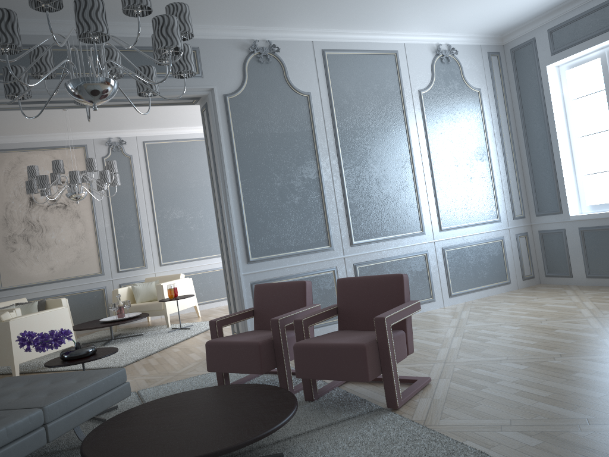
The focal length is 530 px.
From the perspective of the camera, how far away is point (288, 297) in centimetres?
345

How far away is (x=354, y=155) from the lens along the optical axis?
4934 millimetres

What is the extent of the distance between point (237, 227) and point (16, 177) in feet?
13.8

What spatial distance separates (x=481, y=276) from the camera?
544 centimetres

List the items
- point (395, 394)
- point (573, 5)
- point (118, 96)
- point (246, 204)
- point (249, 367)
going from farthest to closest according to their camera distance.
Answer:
point (573, 5) → point (246, 204) → point (118, 96) → point (249, 367) → point (395, 394)

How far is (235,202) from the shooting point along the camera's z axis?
442 cm

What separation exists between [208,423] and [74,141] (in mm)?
6240

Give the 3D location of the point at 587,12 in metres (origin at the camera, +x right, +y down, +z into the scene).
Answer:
(2.62, -1.91, 4.89)

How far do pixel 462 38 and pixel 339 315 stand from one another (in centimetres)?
375

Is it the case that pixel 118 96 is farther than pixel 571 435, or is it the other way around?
pixel 118 96

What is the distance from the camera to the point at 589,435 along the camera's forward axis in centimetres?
204

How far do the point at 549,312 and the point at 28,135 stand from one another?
6.58 m

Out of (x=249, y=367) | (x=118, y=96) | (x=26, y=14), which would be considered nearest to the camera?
(x=249, y=367)

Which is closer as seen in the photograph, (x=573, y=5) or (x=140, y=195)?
(x=573, y=5)

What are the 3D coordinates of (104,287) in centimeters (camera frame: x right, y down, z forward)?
(-278, 95, 732)

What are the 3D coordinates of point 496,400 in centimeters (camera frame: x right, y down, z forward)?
(93, 87, 255)

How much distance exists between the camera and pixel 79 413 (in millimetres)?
2405

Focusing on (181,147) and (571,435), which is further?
(181,147)

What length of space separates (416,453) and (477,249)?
369cm

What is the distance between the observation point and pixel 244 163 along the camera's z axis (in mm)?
4477

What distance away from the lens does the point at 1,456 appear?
1.98 m

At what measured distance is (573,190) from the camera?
17.7 ft

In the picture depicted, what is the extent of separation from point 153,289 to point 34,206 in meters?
1.95
